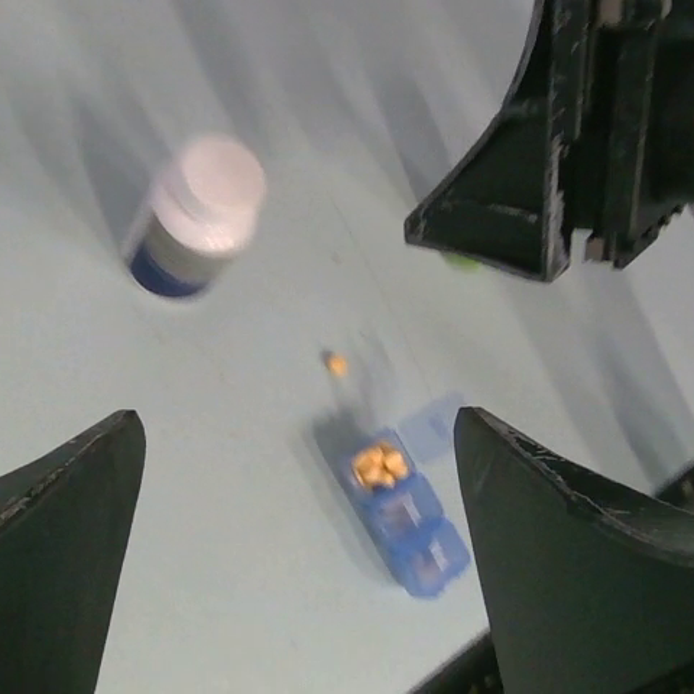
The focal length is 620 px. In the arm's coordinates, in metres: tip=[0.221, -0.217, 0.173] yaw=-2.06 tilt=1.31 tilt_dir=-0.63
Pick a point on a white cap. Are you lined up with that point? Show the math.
White cap: at (211, 184)
Where the gripper would land if lowered straight down: (135, 517)
Gap right in the image ≈ -0.001 m
Gap up in the image ≈ 0.125 m
Image right, in the arm's axes = (cos(yaw), sin(yaw)) = (cos(-2.06), sin(-2.06)) = (-0.470, -0.883)
Image up, in the arm's axes = (-sin(yaw), cos(yaw)) = (0.883, -0.470)
Move = gap right · image right + gap up · image up = -0.001 · (-0.470, -0.883) + 0.125 · (0.883, -0.470) = (0.111, -0.058) m
Target = tip + move = (0.221, -0.217) + (0.111, -0.058) = (0.332, -0.275) m
Length of the move = √(0.111² + (-0.058)²) = 0.125 m
Lined up (within 0.02 m)? 0.125 ≥ 0.02, so no
